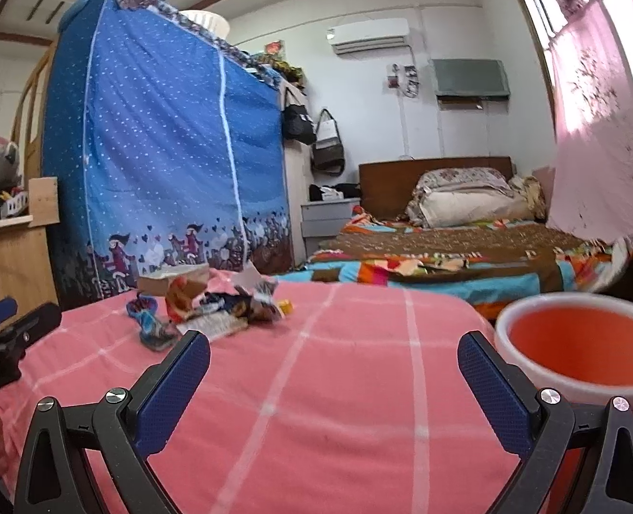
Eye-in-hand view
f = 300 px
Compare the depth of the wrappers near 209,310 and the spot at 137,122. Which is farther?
The spot at 137,122
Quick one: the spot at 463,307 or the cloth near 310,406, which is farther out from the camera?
The spot at 463,307
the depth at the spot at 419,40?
~2.19 m
